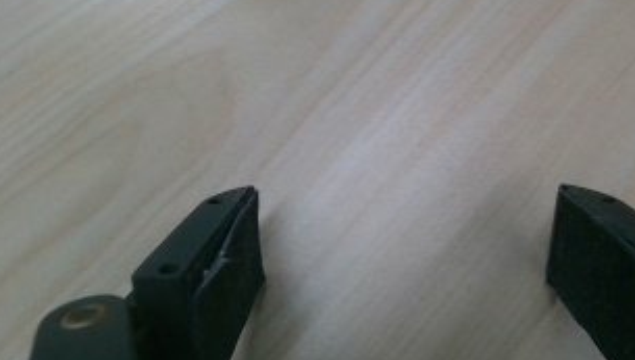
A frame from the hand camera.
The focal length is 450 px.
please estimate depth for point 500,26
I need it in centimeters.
12.8 centimeters from the camera.

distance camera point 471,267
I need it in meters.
Roughly 0.106 meters from the viewpoint.

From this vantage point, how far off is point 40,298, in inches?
Around 4.4 inches.

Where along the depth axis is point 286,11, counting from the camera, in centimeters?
13.5 centimeters from the camera.

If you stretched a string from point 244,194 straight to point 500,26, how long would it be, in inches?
Roughly 3.6 inches.

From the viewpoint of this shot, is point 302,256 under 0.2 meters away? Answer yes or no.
yes

